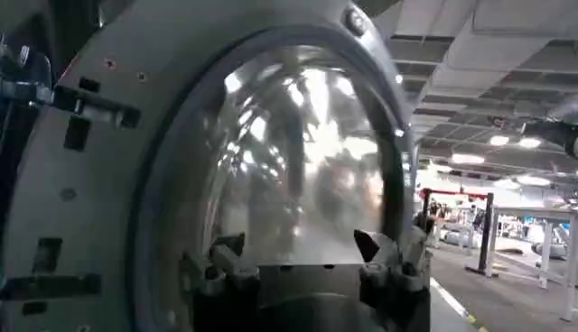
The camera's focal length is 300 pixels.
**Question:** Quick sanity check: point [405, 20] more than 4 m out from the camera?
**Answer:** yep

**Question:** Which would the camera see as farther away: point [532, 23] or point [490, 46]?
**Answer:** point [490, 46]

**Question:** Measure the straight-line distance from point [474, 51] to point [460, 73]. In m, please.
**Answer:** ~0.91 m

